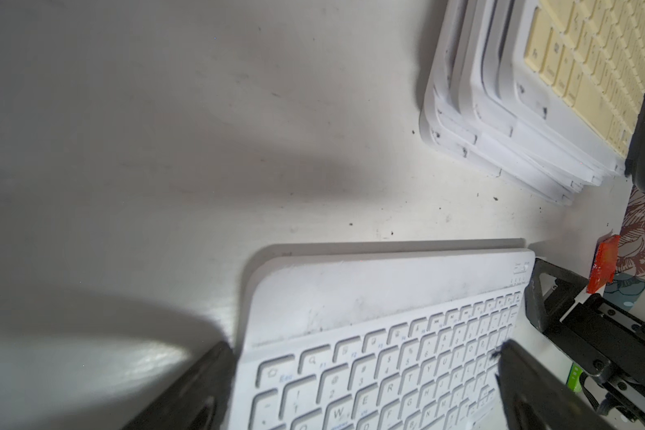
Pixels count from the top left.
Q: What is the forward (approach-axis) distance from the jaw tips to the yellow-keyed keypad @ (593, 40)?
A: 0.099 meters.
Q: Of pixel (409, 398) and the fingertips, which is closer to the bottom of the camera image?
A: Pixel (409, 398).
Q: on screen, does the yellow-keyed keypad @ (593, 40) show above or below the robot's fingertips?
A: Above.
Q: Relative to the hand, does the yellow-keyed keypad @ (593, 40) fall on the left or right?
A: Right.
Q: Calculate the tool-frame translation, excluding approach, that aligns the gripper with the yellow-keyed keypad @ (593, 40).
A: Right by 0.119 meters, then up by 0.091 meters.
